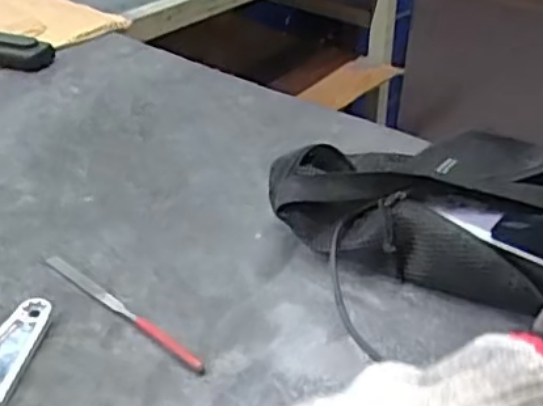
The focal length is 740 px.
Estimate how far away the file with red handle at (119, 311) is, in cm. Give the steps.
Edges: (48, 257), (205, 371)
Real size ≈ 14.4 cm
Size in pixels = √((205 - 48)² + (371 - 257)²) = 194 px
Distance = focal length · real size / size in pixels = 740 · 14.4 / 194 = 54.9 cm
